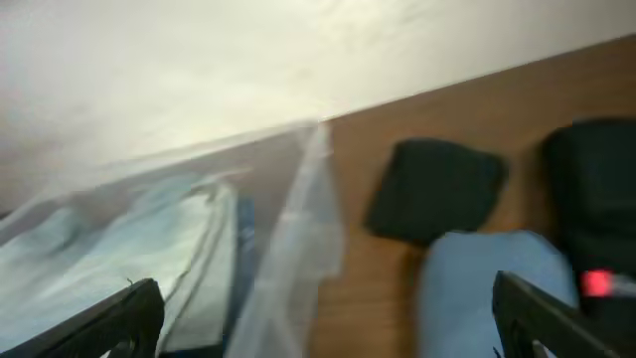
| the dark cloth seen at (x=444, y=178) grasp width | 0.105 metres |
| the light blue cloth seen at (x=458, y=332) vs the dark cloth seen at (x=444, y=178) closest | The light blue cloth |
